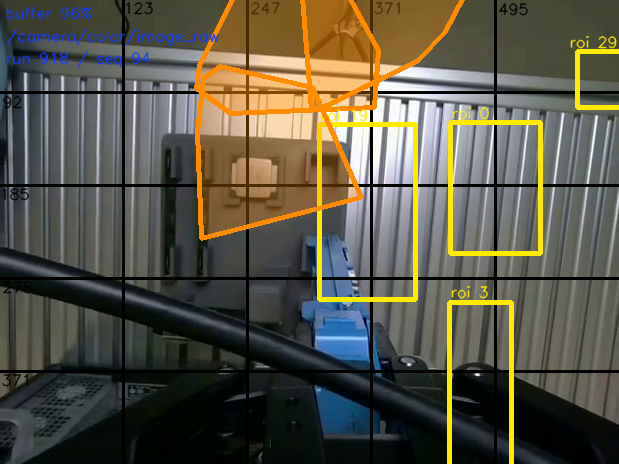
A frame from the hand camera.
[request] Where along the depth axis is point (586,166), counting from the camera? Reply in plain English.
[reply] 44.5 cm.
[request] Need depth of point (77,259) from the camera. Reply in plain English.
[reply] Looks like 43.3 cm.
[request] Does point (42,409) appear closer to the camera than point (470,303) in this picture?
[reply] yes
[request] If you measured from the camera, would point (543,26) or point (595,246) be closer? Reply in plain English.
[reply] The closer one is point (595,246).
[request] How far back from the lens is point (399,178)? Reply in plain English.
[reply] 43.8 cm or so.
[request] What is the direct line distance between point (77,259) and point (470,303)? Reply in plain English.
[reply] Roughly 46.2 cm in a straight line.
